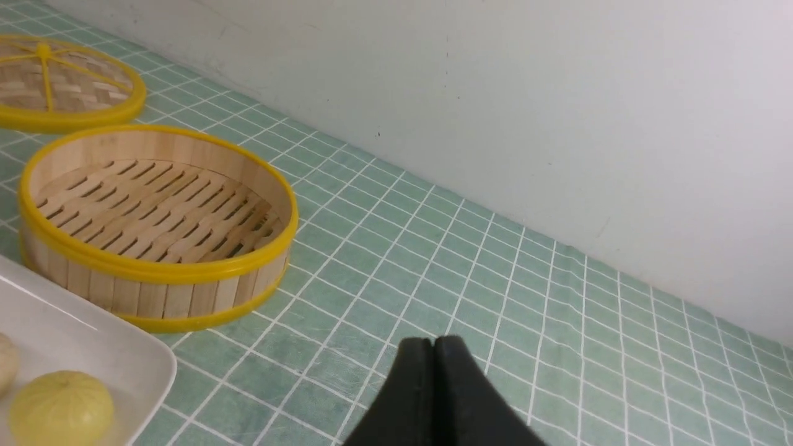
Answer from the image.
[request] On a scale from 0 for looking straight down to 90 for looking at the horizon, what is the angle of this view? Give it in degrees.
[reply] ~59°
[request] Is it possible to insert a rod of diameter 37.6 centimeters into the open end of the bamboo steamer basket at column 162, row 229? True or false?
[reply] false
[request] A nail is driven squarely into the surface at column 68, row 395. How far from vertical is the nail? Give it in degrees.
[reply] ~8°
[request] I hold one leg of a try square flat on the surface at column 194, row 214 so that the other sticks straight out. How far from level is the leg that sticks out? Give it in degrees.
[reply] ~88°
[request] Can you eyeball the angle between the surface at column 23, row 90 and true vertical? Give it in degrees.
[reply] ~81°
